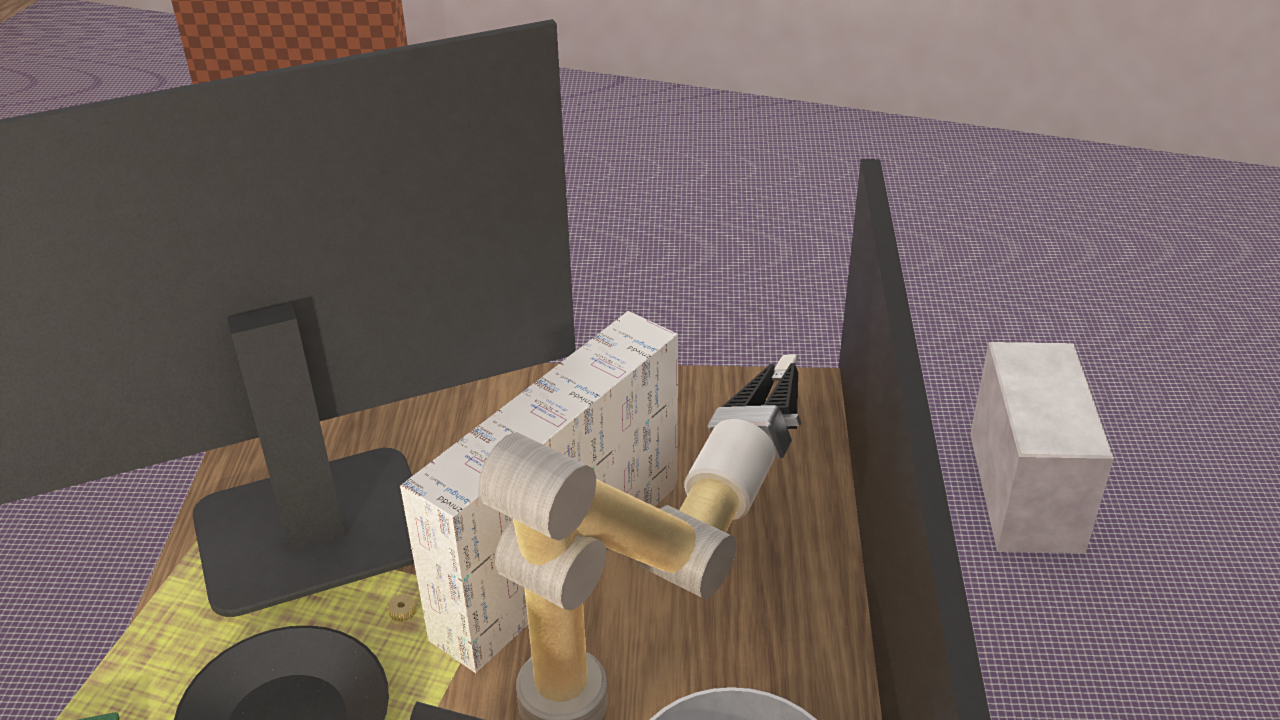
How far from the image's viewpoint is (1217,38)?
3.27m

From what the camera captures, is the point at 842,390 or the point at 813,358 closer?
the point at 842,390

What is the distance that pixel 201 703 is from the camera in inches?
44.03

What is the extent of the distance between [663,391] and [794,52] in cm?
261.8

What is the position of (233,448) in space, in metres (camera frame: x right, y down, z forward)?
(-0.439, 0.096, 1.395)

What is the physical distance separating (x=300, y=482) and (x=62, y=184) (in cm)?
35.9

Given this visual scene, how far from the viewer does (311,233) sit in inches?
43.14

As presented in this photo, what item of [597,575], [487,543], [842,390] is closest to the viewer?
[597,575]

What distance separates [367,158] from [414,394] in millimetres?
261

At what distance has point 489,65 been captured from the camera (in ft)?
3.50

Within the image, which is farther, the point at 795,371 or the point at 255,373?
the point at 795,371

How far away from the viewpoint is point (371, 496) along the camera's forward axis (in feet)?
4.33

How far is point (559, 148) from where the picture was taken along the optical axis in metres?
1.14

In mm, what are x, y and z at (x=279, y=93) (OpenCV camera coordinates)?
(-282, -209, 1012)

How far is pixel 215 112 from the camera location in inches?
39.44

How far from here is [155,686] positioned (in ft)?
3.78

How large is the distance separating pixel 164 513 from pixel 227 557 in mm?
1333
